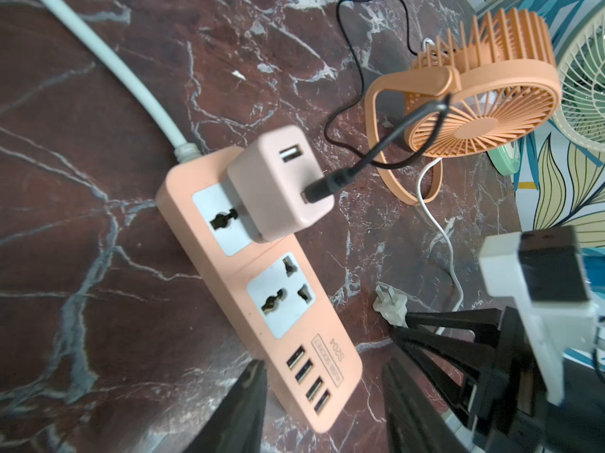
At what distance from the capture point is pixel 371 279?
0.764 ft

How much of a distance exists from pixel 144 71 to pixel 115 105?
27 mm

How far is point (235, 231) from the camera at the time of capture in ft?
0.447

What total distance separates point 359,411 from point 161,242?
18.6 cm

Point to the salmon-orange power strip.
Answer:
(275,299)

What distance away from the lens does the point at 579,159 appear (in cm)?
49.9

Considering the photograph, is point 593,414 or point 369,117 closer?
point 593,414

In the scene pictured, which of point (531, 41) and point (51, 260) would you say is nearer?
point (51, 260)

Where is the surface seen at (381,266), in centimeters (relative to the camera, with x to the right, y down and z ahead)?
(7.9, 3.7, 24.3)

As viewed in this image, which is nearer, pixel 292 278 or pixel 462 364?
pixel 292 278

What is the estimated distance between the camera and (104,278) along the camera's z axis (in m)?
0.129

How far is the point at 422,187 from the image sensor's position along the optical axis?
0.313 meters

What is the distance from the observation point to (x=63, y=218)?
125 millimetres

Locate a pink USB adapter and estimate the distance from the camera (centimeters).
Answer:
(279, 184), 10.4 centimeters

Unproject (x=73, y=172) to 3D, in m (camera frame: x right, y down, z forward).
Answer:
(-0.108, -0.024, 0.130)

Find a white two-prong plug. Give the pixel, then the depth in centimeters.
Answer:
(391, 306), 23.4 centimeters

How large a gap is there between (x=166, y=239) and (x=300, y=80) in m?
0.165

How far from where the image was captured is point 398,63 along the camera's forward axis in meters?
0.329

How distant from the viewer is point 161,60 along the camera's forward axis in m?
0.161

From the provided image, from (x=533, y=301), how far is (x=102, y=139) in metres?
0.245
